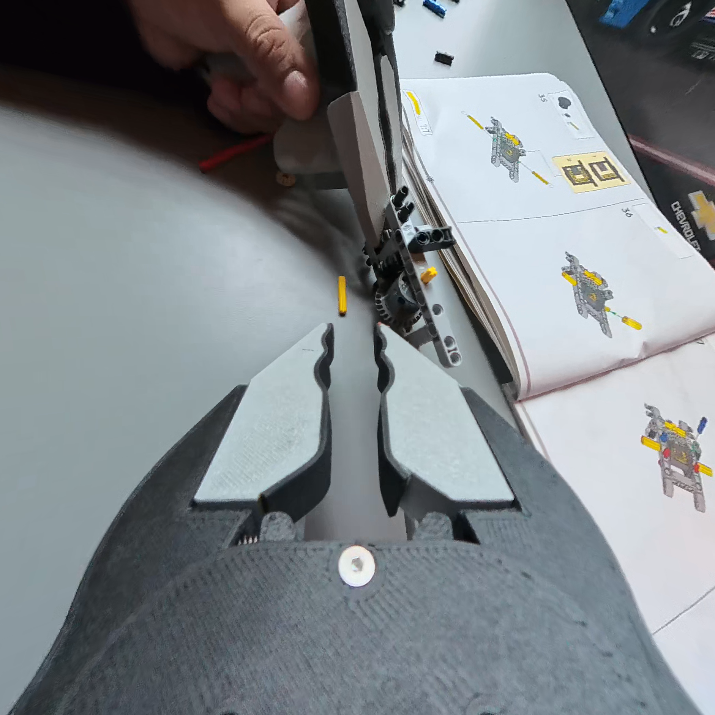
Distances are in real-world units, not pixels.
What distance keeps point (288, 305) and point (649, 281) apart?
9.95 inches

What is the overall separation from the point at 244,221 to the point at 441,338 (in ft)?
0.457

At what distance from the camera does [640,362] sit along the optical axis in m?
0.206

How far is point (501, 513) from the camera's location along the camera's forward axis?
0.062 meters

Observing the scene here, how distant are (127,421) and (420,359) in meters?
0.140

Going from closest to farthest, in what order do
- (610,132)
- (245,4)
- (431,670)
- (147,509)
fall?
(431,670)
(147,509)
(245,4)
(610,132)

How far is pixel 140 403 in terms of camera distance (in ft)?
0.485

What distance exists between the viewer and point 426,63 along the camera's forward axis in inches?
10.31

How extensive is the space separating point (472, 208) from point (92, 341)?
9.48 inches

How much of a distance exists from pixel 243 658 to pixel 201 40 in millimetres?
238

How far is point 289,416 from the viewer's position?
0.084 metres

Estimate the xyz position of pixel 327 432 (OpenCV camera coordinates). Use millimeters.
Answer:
(-8, 20, 80)

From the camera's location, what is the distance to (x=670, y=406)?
19.9 centimetres

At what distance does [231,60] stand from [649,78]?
0.345m

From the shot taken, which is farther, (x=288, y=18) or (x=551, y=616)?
(x=288, y=18)

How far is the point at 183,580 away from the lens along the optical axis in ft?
0.157

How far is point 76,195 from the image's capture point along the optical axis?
0.564 feet

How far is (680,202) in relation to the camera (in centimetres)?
24.9

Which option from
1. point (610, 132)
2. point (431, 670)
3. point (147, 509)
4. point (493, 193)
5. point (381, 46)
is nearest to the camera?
point (431, 670)

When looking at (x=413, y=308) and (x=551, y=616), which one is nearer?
(x=551, y=616)

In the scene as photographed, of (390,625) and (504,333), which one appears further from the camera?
(504,333)

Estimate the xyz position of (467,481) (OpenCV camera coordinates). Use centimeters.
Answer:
(2.4, 2.7, 6.8)

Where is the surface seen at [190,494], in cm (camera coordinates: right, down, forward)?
(-3.5, 2.9, 6.4)
